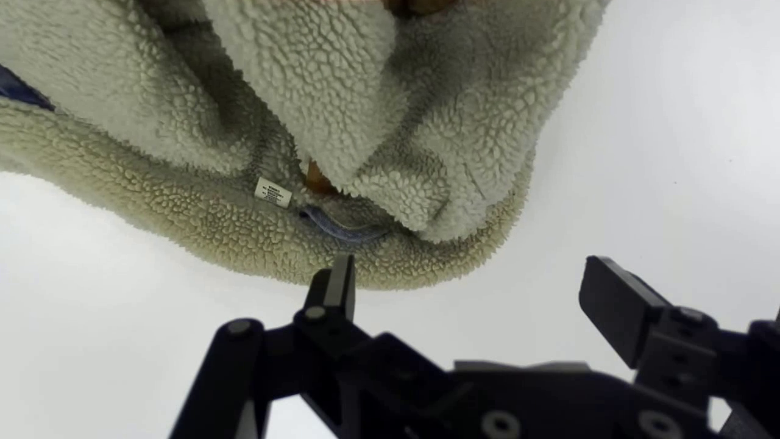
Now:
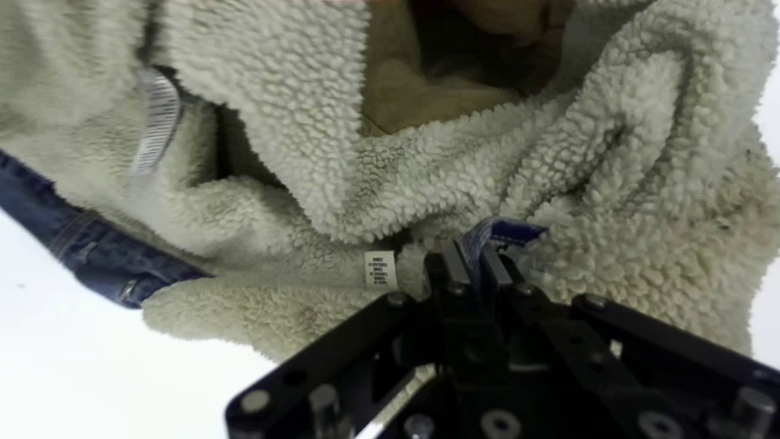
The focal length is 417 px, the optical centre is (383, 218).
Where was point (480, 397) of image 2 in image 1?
on the gripper
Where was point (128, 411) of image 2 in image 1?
out of view
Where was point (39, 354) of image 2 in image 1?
out of view
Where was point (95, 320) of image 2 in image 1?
out of view
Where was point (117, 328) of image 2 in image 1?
out of view
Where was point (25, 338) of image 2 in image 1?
out of view
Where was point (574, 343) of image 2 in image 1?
on the gripper
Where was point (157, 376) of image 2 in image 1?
out of view
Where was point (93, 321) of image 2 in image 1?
out of view
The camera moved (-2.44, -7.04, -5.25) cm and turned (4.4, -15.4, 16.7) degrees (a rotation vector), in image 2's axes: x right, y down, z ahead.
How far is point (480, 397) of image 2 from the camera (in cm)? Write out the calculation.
Match in image 1: it moves with the camera, so can't triangulate
Estimated depth: about 7.8 cm
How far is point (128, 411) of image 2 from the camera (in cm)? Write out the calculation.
Match in image 1: out of view, so can't triangulate
Estimated depth: about 48.6 cm
